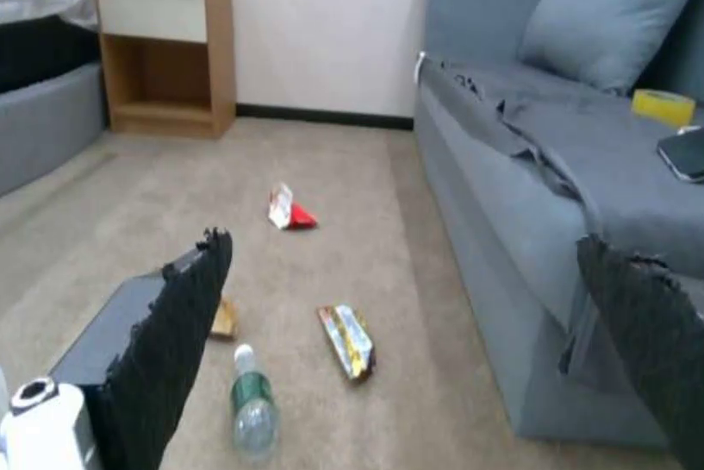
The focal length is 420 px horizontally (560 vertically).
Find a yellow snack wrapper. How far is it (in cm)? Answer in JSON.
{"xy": [347, 341], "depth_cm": 75.8}
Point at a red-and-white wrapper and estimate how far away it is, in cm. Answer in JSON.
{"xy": [289, 209], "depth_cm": 111.1}
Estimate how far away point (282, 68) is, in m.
1.874
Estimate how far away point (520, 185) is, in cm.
62.5
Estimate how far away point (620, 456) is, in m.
0.636
